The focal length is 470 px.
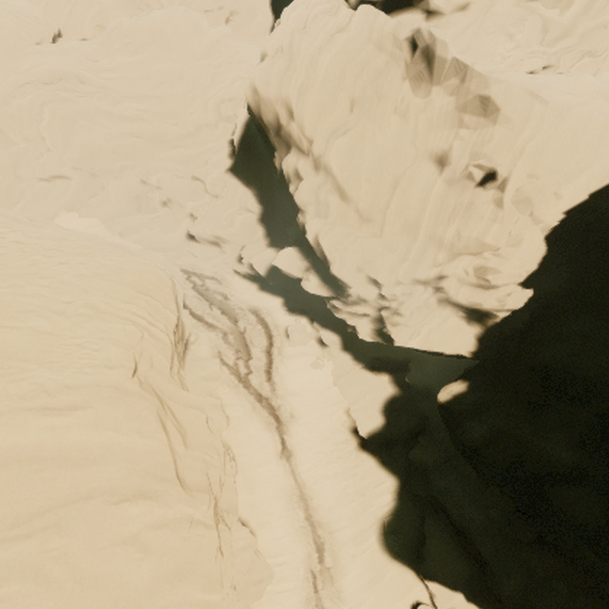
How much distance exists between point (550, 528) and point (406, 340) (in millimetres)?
9802

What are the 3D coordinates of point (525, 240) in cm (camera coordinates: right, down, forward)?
(923, -267, 1848)

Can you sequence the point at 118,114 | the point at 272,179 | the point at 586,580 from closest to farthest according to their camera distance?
the point at 586,580
the point at 272,179
the point at 118,114

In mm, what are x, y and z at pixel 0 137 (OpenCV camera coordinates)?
(-20988, -11753, 34299)

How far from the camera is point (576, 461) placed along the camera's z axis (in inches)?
647

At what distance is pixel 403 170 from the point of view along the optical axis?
22.0 metres

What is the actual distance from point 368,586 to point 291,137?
21.9 m

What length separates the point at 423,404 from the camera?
2560cm

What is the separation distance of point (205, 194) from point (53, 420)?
24293 mm

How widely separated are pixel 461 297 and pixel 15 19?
39919 millimetres

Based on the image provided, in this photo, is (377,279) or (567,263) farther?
(377,279)

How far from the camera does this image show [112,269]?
725 inches

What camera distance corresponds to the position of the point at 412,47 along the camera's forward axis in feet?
64.3

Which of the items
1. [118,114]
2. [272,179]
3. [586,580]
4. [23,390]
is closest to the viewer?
[23,390]

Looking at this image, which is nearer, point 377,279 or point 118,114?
point 377,279

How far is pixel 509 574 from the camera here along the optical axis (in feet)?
63.9

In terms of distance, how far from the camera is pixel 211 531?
543 inches

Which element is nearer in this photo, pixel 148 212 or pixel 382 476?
pixel 382 476

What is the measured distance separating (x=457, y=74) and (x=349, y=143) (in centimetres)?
557

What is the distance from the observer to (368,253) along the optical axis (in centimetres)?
2262

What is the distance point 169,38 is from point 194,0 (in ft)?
34.0

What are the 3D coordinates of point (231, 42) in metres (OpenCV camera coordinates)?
(-5.82, -21.68, 38.56)

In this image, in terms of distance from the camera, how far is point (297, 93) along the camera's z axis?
22.6m
